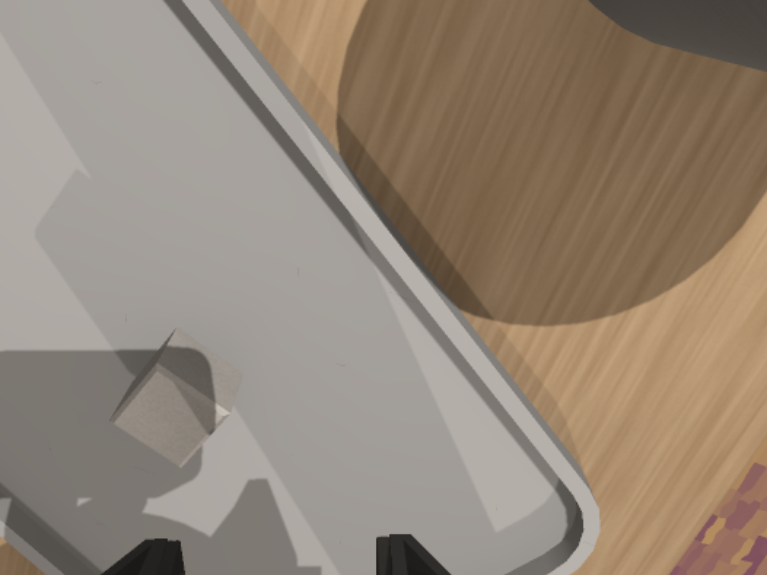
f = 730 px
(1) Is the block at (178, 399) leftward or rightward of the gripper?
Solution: left
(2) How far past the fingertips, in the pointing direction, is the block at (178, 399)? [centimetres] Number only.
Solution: 7.1
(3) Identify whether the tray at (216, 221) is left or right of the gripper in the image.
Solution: left
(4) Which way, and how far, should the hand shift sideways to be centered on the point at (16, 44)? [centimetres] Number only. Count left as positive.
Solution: +6.3
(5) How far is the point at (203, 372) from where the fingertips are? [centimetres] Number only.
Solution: 8.6
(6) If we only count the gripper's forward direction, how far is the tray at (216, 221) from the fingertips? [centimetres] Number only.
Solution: 9.2
